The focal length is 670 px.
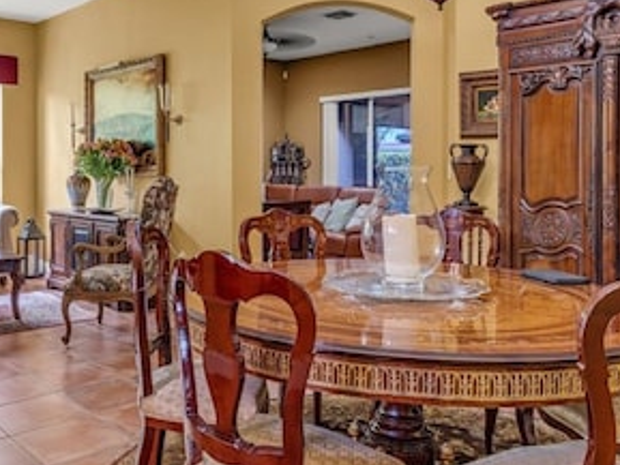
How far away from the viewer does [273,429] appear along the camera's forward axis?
1.89 metres

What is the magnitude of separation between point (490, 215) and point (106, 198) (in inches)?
123

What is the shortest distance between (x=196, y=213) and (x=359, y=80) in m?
4.47

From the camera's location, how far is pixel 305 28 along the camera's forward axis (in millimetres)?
7364

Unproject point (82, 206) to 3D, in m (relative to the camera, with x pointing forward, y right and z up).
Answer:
(5.64, -1.99, 0.23)

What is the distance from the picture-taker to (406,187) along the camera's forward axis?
7.06 feet

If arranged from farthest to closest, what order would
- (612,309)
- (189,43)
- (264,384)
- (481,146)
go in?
1. (189,43)
2. (481,146)
3. (264,384)
4. (612,309)

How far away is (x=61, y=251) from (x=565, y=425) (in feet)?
14.6

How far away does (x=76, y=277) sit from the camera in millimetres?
4277

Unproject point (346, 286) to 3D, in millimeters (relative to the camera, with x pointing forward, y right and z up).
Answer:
(2215, 107, -166)

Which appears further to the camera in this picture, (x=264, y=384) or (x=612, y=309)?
(x=264, y=384)

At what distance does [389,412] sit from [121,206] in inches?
162

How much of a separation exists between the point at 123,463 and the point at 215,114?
274 centimetres

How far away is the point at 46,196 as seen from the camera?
6.93m

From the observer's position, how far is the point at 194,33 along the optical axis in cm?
487

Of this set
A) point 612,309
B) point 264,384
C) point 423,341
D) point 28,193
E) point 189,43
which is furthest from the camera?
point 28,193

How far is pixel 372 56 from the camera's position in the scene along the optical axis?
860 centimetres

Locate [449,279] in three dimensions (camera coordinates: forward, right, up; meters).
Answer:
(2.40, 0.47, -0.15)

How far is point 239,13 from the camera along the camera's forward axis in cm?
452

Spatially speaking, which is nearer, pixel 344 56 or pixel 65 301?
pixel 65 301

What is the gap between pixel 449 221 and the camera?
3197mm

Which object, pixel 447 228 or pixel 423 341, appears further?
pixel 447 228

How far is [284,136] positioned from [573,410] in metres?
7.18
